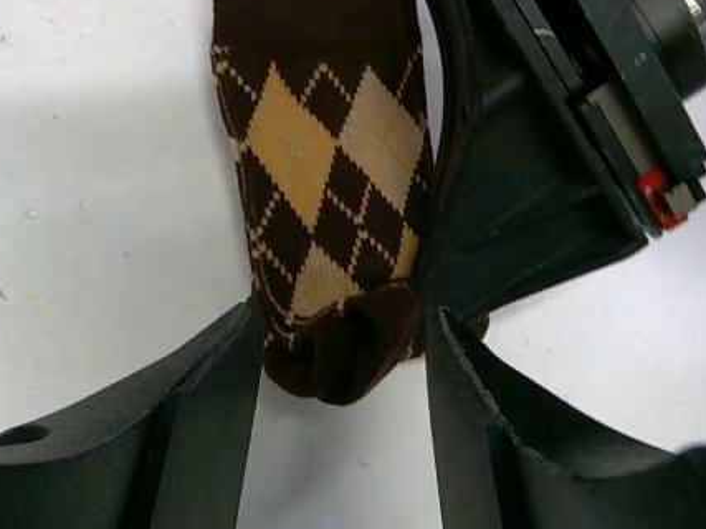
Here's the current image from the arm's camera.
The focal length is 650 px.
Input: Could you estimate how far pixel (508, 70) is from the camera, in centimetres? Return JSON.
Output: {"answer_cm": 17.4}
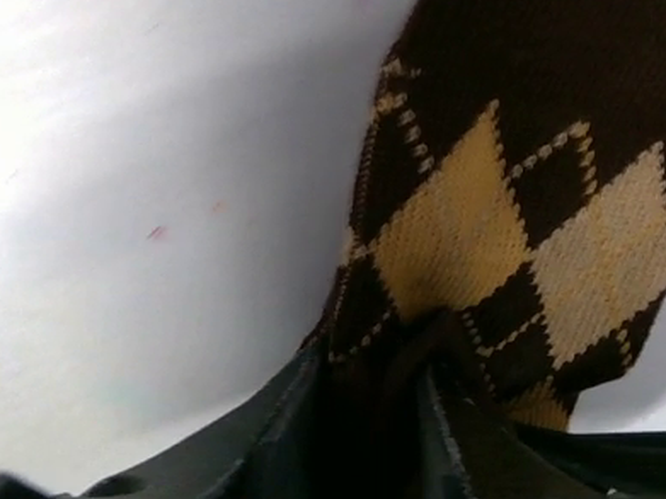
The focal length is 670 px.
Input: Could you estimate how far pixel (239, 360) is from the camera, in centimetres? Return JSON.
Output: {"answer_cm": 14.9}
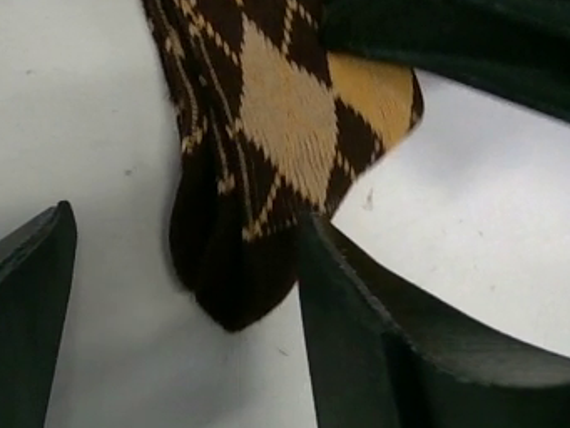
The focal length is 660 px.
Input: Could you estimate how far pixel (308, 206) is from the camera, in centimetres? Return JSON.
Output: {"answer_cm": 17.9}
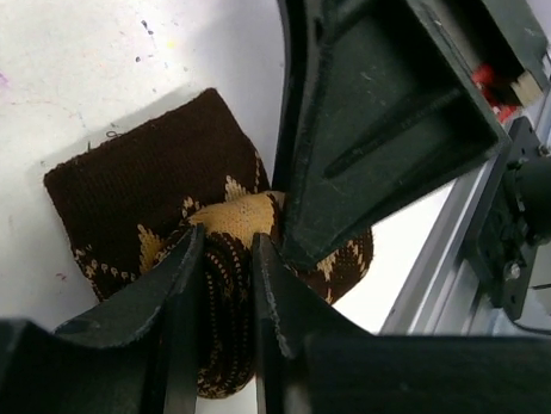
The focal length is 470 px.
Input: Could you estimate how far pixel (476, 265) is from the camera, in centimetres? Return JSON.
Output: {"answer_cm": 31.5}
